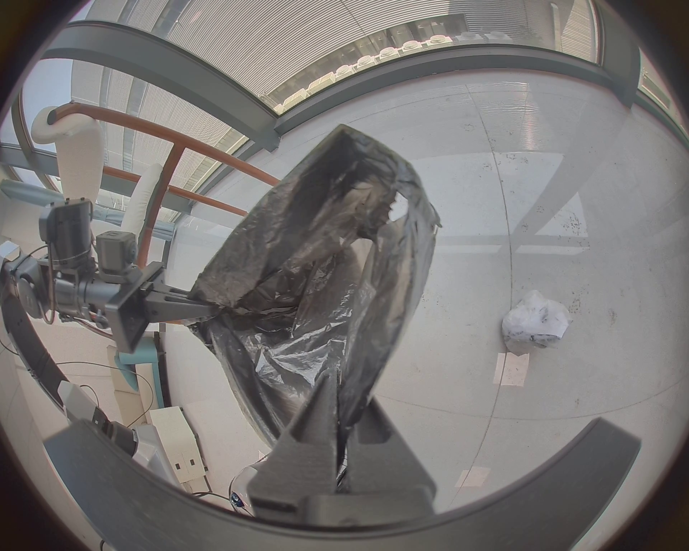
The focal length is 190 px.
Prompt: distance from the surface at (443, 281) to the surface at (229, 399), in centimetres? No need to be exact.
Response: Best guess: 100 centimetres.

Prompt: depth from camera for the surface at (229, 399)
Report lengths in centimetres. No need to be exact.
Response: Its depth is about 69 centimetres.

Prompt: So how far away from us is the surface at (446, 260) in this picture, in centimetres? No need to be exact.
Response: Looks like 34 centimetres.

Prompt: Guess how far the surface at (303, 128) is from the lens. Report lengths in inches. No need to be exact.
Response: Looks like 26 inches.

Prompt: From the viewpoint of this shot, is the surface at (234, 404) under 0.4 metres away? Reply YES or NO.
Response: NO.

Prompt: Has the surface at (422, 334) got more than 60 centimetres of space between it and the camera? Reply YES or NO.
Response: NO.

